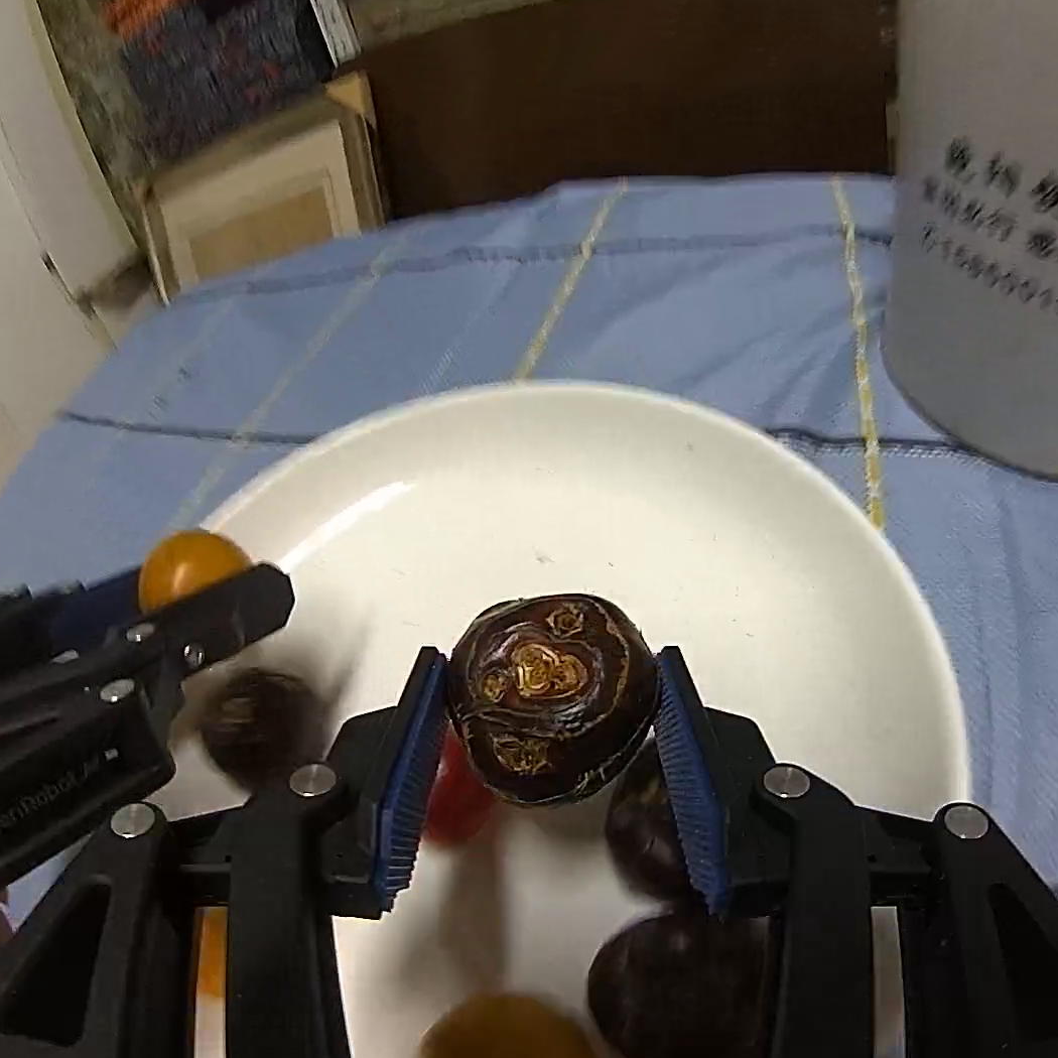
**is the dark brown fruit seen at (550, 682) less than 7 cm across
Return a boolean.**
true

**the move from the white jug seen at (999, 300) to the white plate seen at (449, 505) in camera left/right, up/down, forward/back? (in centimetres) Count right and down and forward as positive.**
[-18.4, +6.7, +6.6]

**If the dark brown fruit seen at (550, 682) stays put, which way does the white jug go to reach it, right or left?**
left

